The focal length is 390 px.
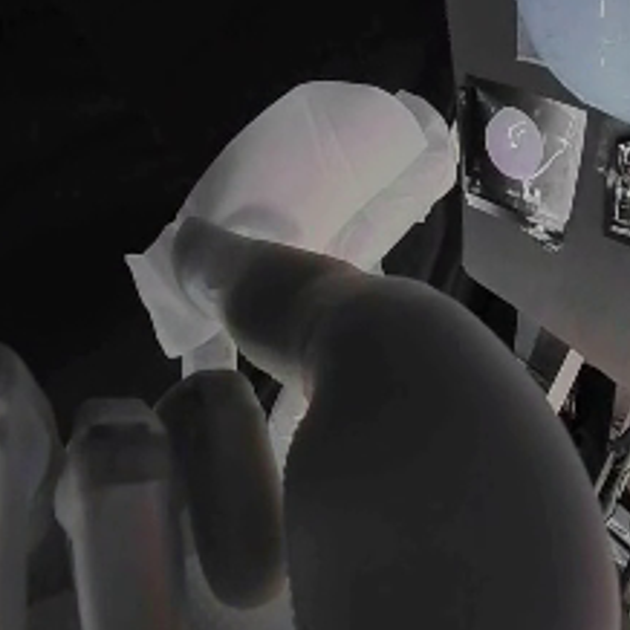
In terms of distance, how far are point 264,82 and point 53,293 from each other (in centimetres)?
41.4

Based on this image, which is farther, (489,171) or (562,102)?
(489,171)

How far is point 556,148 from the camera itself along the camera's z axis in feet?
1.425

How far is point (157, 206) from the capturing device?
543mm

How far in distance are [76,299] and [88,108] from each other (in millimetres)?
210

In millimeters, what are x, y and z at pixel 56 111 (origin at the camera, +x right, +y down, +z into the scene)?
(-307, -207, 386)

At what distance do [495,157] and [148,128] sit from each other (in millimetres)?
482

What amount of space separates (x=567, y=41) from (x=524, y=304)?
0.591 metres

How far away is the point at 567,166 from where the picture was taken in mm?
436

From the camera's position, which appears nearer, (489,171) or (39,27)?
(39,27)

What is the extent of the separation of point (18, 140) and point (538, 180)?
661 mm

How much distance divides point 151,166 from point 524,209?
21.34 inches

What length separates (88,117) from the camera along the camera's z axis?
1.381ft

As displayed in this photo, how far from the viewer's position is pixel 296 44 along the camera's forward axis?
0.604 meters

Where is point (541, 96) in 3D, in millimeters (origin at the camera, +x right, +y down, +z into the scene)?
(277, -216, 411)

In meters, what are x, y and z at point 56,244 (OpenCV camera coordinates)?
(-0.339, -0.082, 0.442)

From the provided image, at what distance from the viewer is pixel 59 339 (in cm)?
47.2

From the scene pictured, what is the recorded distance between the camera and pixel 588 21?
0.180 m

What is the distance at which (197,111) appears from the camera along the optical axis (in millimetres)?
534

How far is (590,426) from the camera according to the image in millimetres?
1704
